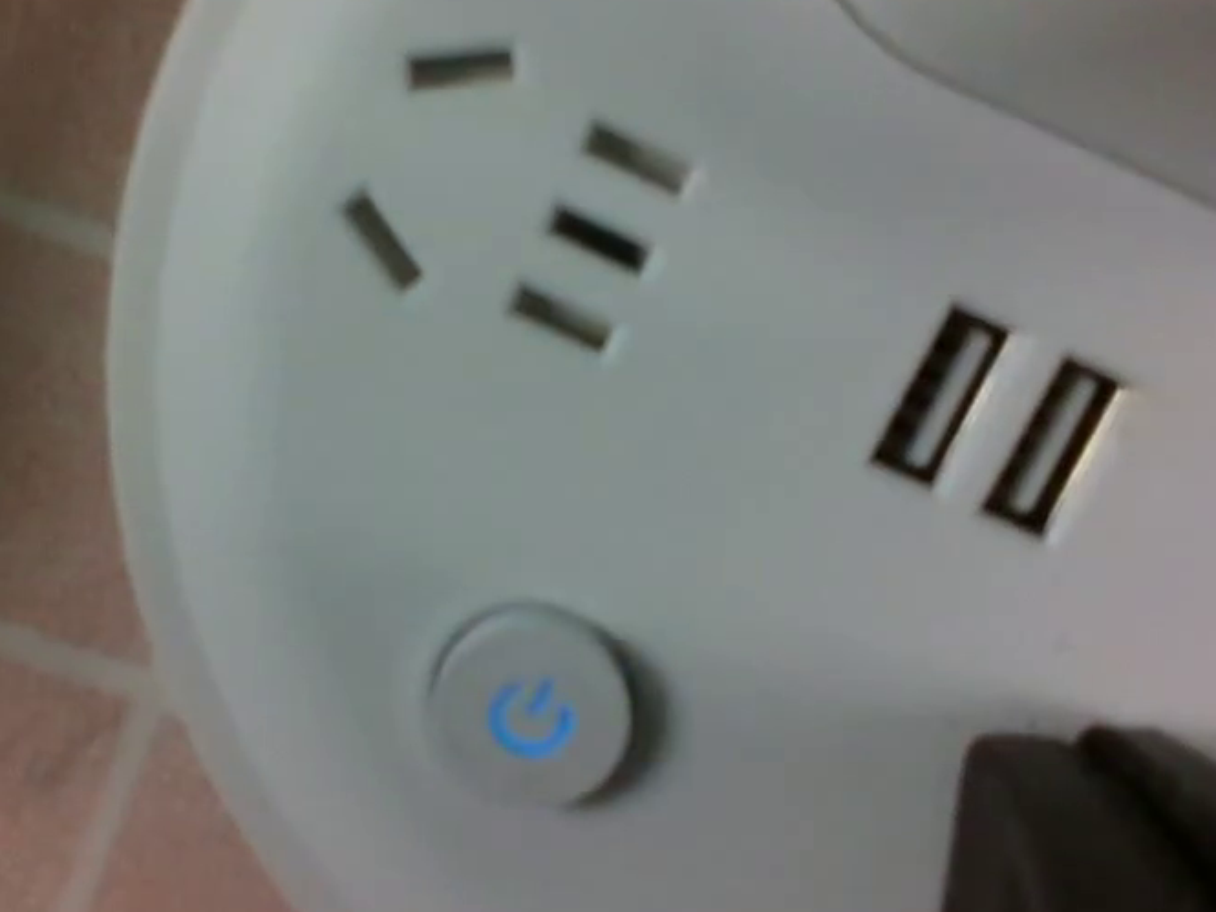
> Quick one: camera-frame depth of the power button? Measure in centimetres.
12.3
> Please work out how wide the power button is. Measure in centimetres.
1.5
